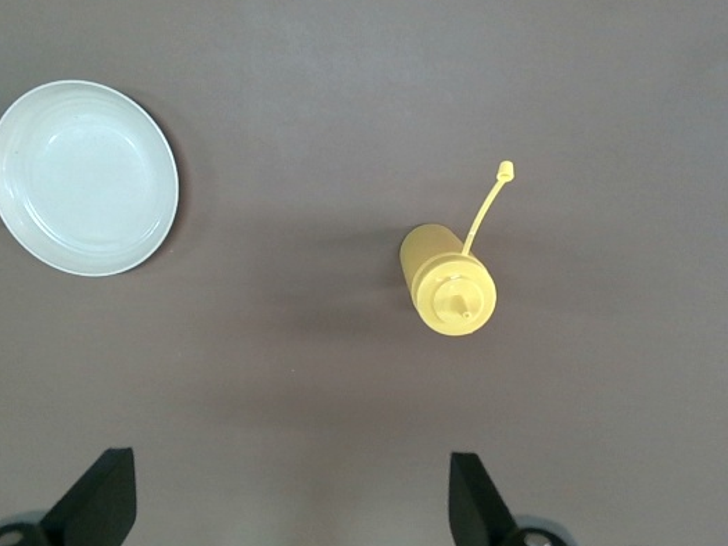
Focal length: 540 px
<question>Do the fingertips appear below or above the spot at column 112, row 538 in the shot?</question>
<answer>The fingertips appear above the spot at column 112, row 538 in the shot.</answer>
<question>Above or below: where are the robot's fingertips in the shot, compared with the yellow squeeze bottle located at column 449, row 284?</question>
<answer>The robot's fingertips appear below the yellow squeeze bottle located at column 449, row 284 in the shot.</answer>
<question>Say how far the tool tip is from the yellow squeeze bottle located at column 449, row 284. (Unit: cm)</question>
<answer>26.4 cm in a straight line.</answer>
